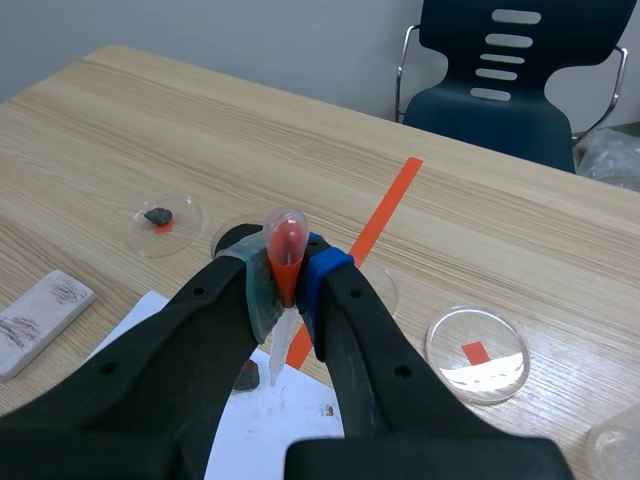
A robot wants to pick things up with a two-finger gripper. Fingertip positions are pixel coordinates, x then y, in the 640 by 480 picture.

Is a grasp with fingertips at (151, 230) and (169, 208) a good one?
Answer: Yes

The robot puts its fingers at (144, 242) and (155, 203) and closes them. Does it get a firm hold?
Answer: Yes

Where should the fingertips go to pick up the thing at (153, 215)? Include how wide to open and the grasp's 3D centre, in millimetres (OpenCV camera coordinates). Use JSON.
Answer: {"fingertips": [[158, 241], [165, 202]], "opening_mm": 63, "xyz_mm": [-197, -21, 469]}

